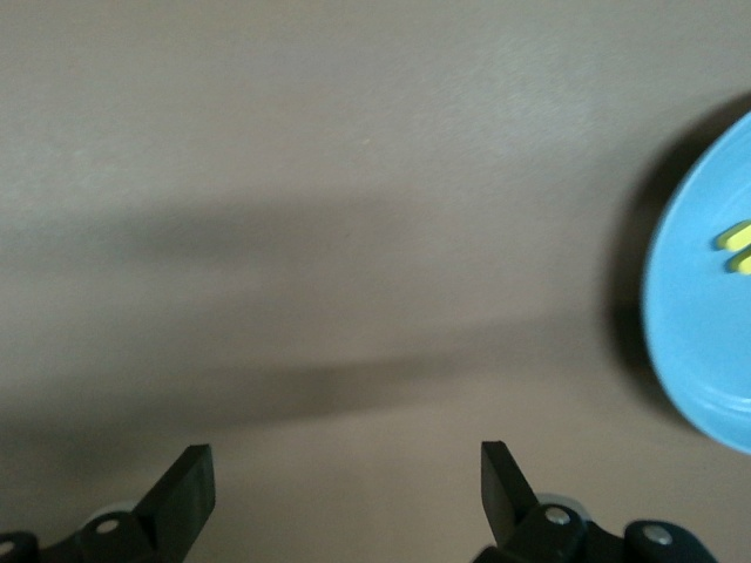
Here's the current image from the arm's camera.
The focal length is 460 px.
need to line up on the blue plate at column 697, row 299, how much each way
Move 18.0 cm to the right and 4.2 cm up to align with the blue plate.
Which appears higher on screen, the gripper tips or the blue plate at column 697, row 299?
In the picture, the blue plate at column 697, row 299 appears higher than the gripper tips.
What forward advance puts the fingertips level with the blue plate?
Close to 7.7 cm.
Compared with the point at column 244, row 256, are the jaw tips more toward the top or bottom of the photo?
The jaw tips are nearer the bottom of the photo than the point at column 244, row 256.
